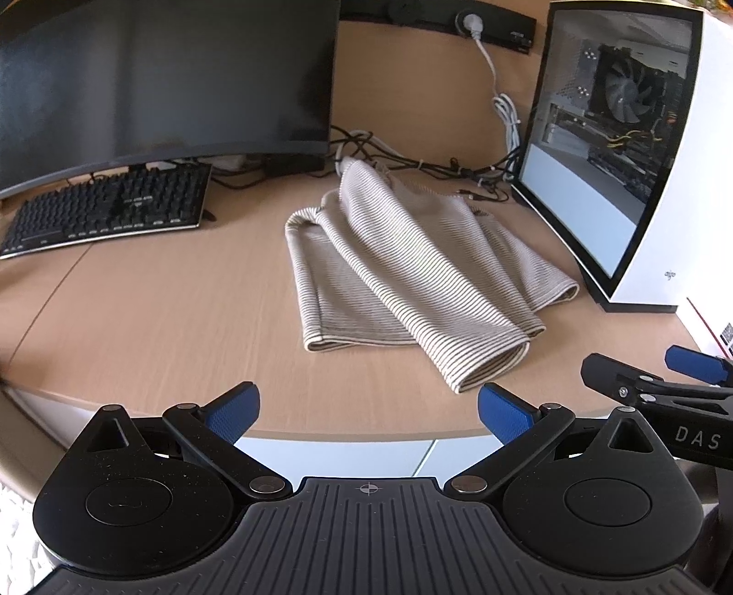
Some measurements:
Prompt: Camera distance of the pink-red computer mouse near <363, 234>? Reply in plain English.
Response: I can't find the pink-red computer mouse in this picture.

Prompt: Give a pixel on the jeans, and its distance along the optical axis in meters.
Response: I can't see the jeans here.

